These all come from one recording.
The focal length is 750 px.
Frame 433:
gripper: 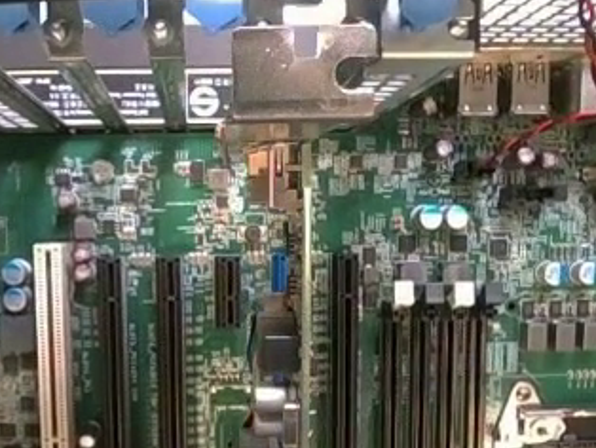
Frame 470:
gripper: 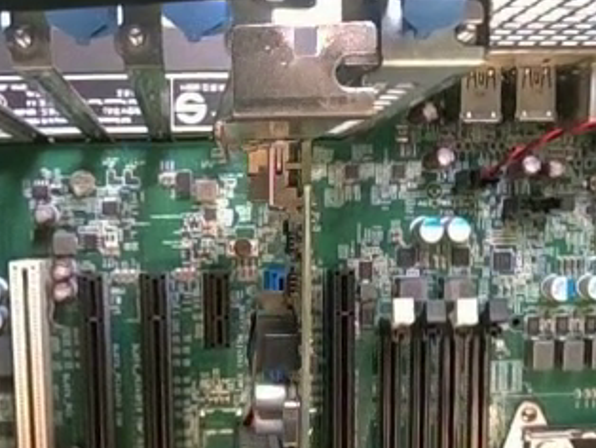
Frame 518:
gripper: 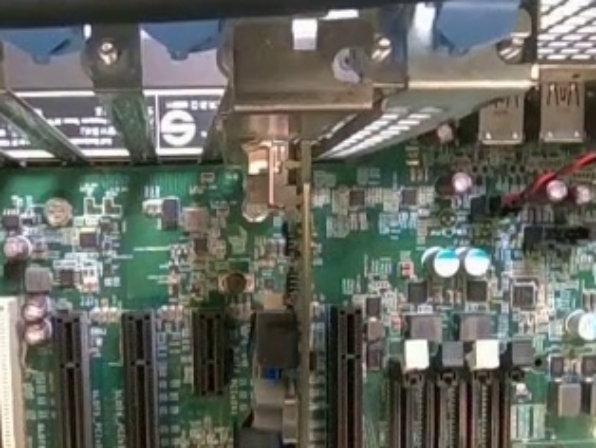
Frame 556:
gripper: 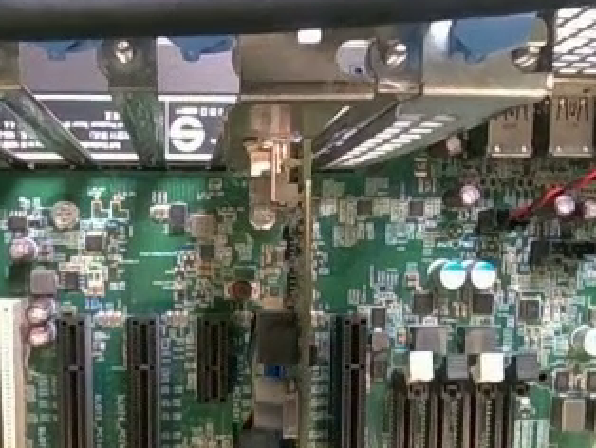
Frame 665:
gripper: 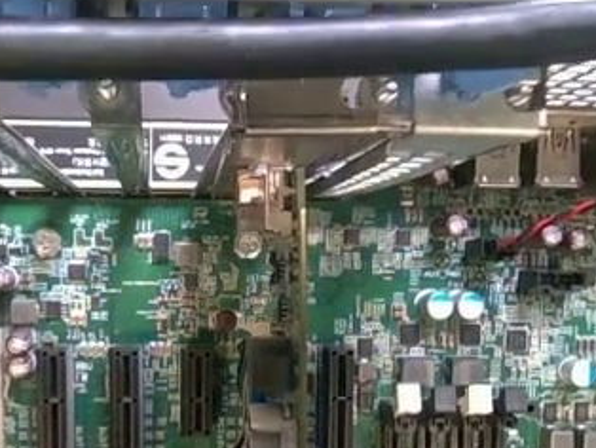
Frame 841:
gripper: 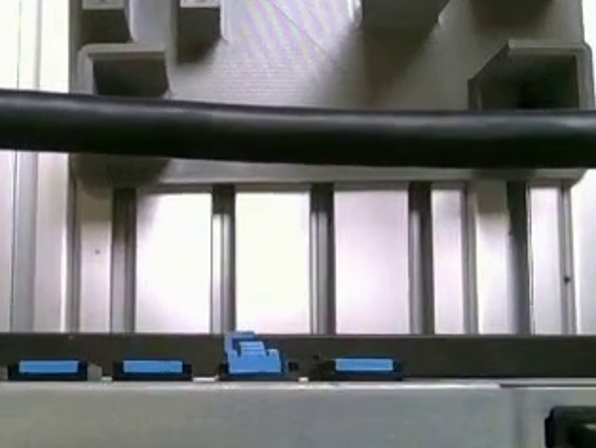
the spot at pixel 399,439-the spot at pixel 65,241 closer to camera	The spot at pixel 399,439
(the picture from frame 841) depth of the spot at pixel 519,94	0.31 meters
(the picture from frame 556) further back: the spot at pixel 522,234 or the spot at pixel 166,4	The spot at pixel 522,234
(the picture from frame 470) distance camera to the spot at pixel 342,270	0.25 meters
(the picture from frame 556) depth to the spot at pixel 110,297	0.22 meters
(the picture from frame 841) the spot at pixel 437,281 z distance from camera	0.31 meters
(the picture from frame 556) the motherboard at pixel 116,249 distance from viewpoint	0.22 meters
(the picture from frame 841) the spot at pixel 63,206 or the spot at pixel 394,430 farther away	The spot at pixel 63,206
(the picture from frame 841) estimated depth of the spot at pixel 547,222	0.32 meters
